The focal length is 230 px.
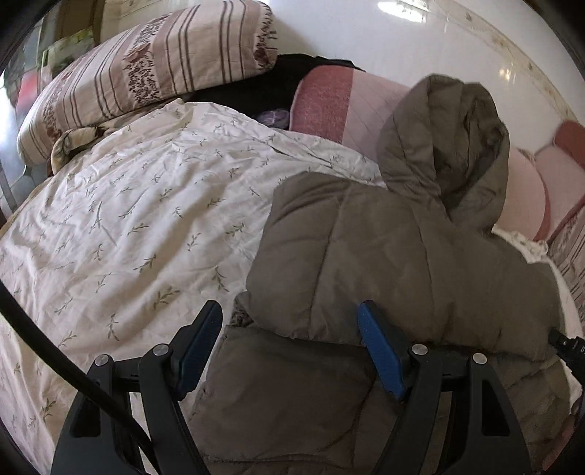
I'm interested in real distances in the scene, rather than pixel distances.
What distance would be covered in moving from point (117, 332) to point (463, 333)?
0.256 meters

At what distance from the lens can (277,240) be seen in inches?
6.42

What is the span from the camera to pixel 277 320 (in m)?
0.133

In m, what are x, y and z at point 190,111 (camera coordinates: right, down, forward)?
(-0.204, -0.269, 0.364)

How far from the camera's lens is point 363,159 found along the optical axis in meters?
0.366

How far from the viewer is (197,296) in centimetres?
17.4

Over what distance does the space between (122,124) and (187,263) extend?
39.1 centimetres

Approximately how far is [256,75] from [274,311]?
0.461 m

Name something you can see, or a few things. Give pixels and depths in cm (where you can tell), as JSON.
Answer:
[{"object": "dark cloth", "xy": [256, 91], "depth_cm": 39.7}, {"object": "grey-green padded jacket", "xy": [384, 263], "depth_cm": 14.3}, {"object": "pink headboard", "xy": [369, 106], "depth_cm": 33.4}, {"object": "striped pillow", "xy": [146, 69]}, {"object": "white quilt", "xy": [120, 204], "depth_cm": 23.1}]

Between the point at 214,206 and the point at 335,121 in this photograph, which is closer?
the point at 214,206

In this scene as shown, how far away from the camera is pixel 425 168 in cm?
27.5

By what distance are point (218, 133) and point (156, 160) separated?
12.3 centimetres

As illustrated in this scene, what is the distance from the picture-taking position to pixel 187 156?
307 mm

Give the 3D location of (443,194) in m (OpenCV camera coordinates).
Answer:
(0.270, -0.088, 0.328)

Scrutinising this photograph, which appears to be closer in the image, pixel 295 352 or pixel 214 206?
pixel 295 352

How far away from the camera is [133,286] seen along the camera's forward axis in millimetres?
158

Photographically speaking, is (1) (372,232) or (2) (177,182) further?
(2) (177,182)

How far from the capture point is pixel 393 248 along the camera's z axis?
0.151 meters
